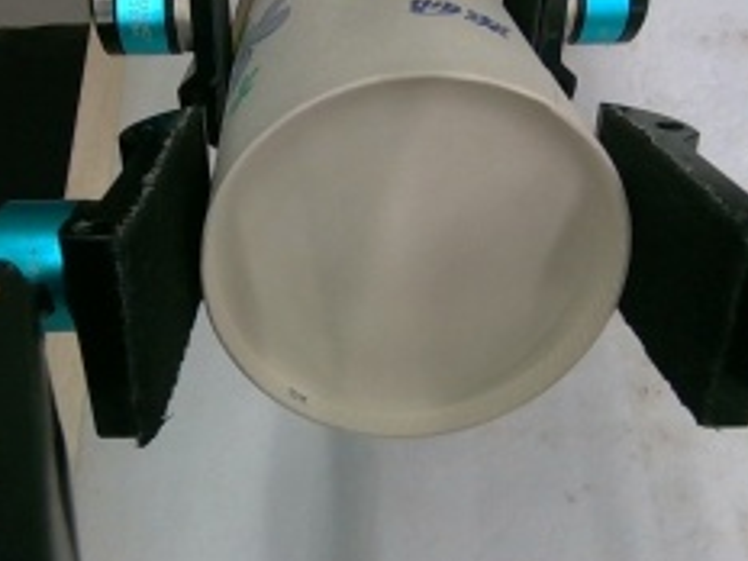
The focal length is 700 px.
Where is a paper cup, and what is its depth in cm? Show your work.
Pixel: (417, 230)
Edge pixels: (206, 300), (548, 75)
Size in pixels = √((548 − 206)² + (300 − 75)²) = 409 px
Real size ≈ 4.8 cm
Depth = focal length × real size / size in pixels = 700 × 4.8 / 409 = 8.2 cm
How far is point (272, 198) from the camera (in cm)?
8.0
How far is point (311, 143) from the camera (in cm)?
7.7
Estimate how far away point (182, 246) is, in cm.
8.8
